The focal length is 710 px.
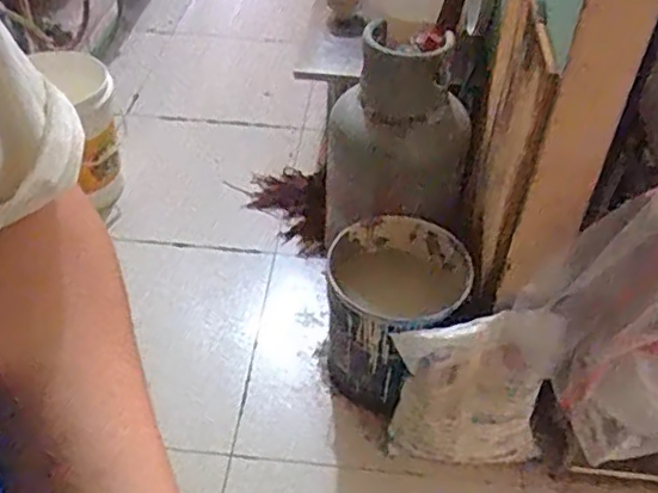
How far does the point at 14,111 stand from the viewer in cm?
33.7

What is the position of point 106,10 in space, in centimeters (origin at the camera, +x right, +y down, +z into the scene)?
(-72.6, -77.3, 229.5)

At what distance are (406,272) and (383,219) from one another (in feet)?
0.411

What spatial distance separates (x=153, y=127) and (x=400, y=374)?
1.302 m

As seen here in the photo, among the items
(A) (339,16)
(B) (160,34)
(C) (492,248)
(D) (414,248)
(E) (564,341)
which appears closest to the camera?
(E) (564,341)

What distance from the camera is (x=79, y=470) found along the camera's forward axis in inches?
12.37

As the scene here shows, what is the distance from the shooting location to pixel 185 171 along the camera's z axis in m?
2.130

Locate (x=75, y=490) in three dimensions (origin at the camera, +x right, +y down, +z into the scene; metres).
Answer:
(-0.109, 0.105, 0.311)

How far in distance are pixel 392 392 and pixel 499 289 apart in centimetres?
30.2

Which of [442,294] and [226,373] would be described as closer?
[442,294]

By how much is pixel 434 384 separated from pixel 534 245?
1.052 ft

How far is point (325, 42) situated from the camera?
178.3cm

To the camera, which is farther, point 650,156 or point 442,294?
point 442,294

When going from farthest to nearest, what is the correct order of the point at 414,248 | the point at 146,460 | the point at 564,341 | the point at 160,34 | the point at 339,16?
the point at 160,34 > the point at 339,16 > the point at 414,248 > the point at 564,341 > the point at 146,460

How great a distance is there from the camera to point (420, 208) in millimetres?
1465

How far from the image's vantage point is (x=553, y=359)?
1.216 m

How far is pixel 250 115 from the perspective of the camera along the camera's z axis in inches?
89.87

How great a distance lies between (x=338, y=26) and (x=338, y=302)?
0.834 m

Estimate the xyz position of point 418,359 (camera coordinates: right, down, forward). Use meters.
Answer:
(0.167, 0.211, 1.328)

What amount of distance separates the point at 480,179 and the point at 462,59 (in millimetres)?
304

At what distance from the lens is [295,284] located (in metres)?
1.779

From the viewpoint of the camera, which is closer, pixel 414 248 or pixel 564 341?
pixel 564 341

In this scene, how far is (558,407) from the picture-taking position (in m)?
1.224
